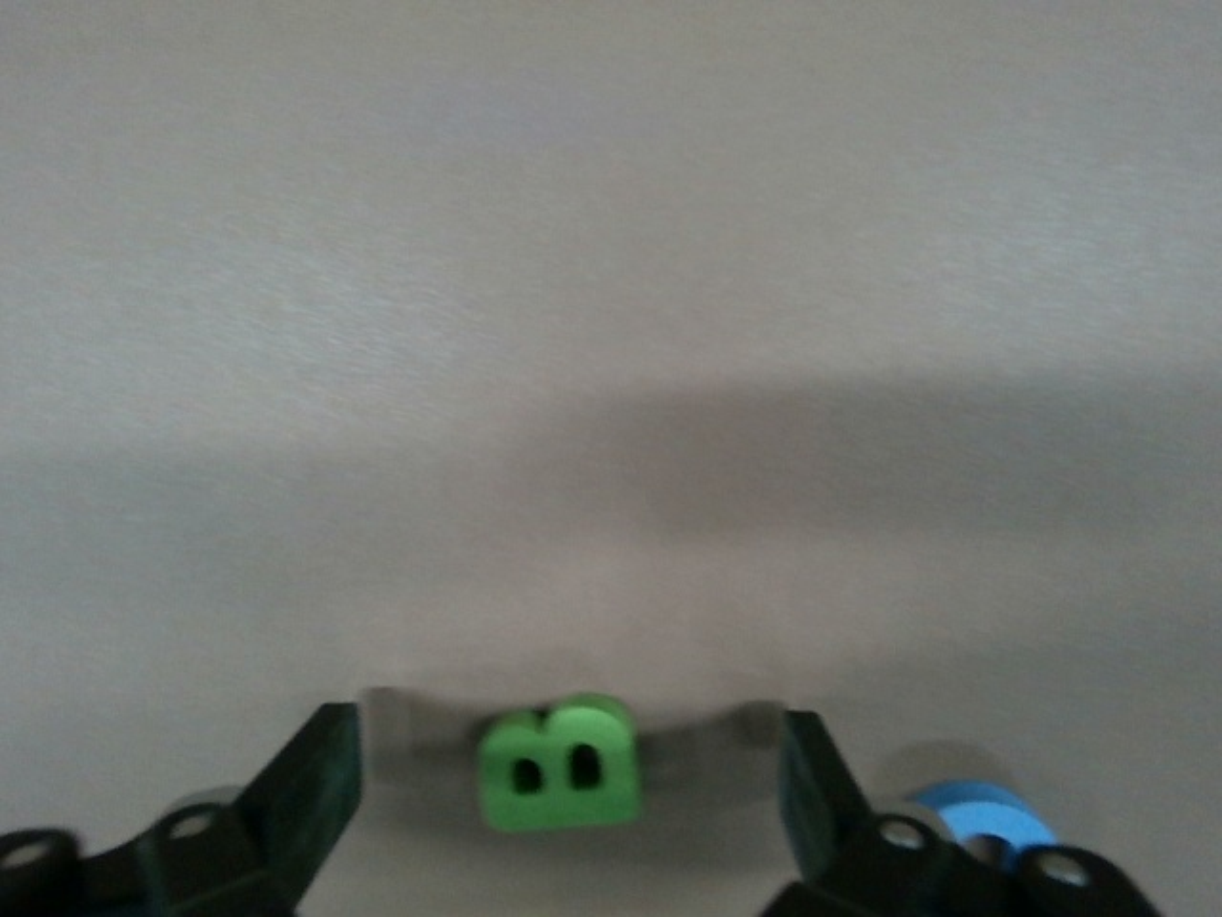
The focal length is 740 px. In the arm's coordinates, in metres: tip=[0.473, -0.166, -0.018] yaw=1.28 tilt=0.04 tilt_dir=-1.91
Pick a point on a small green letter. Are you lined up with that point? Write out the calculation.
Small green letter: pixel (562, 768)
Where the gripper would land: (570, 746)
Offset right in the picture: about 0.000 m
Offset up in the picture: about 0.003 m
Picture right, in the arm's axes = (cos(yaw), sin(yaw)) = (cos(1.28), sin(1.28)) = (0.287, 0.958)
Picture up, in the arm's axes = (-sin(yaw), cos(yaw)) = (-0.958, 0.287)
Move = offset right * picture right + offset up * picture up = 0.000 * (0.287, 0.958) + 0.003 * (-0.958, 0.287) = (-0.003, 0.001) m
Goal = tip + move = (0.473, -0.166) + (-0.003, 0.001) = (0.470, -0.165) m
Length of the move = sqrt((-0.003)^2 + 0.001^2) = 0.003 m
Lined up (within 0.02 m)? 0.003 < 0.02, so yes
